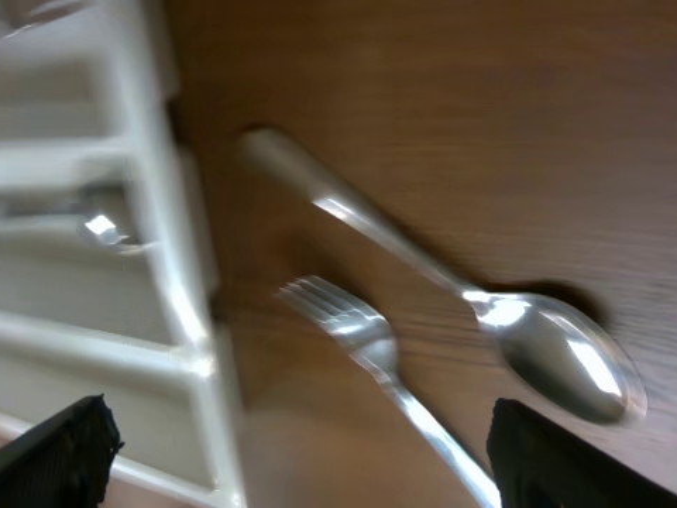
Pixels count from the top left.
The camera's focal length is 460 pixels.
Q: With a barrier placed midway between the metal fork at [347, 318] and the spoon at [560, 352], which side of it in the image, right or left, would the arm reach to grab the metal fork at [347, 318]?
A: left
Q: If you reflected this image in a mirror held along its bottom edge, would the reflection show the metal fork at [347, 318] to the right or left of the spoon at [560, 352]?
A: left
